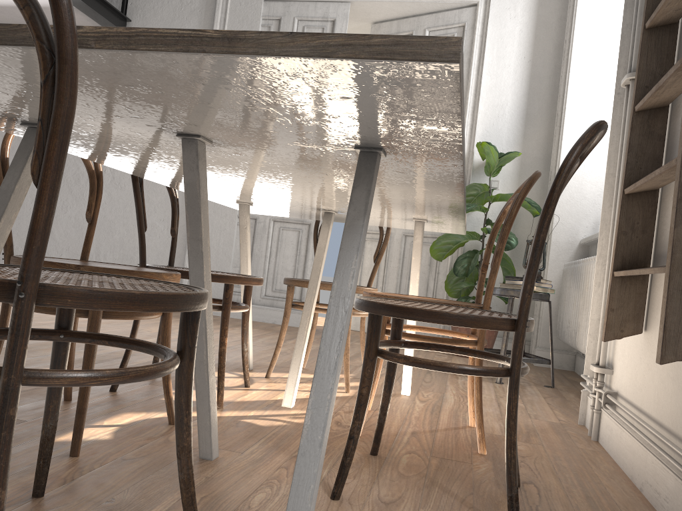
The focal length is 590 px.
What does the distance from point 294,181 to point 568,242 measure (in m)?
3.10

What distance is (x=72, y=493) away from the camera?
3.91 ft

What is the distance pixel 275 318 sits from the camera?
5.03m

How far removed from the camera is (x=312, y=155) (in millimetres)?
1272

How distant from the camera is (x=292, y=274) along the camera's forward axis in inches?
200

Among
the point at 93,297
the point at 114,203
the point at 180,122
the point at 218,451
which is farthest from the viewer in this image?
the point at 114,203

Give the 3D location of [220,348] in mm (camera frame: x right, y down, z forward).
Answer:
(-415, 303, 2040)

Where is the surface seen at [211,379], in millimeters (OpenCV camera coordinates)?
(-310, 285, 1413)

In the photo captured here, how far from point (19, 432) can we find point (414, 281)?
1486 millimetres

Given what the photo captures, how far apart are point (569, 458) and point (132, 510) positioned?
1.36m

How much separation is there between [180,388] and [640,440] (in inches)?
53.7

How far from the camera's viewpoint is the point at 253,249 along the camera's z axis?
5.15 metres

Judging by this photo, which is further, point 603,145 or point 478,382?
point 603,145

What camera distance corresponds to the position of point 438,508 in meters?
1.34

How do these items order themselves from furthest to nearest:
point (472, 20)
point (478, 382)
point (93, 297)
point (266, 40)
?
point (472, 20)
point (478, 382)
point (93, 297)
point (266, 40)

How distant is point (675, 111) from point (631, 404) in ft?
3.00

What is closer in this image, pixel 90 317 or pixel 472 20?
pixel 90 317

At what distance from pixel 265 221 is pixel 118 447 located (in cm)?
374

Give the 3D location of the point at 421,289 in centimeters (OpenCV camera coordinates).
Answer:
(67, 24, 493)

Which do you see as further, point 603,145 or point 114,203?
point 114,203

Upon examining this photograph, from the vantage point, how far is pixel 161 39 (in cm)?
72

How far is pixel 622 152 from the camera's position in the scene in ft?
7.37

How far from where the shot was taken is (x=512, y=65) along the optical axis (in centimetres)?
474
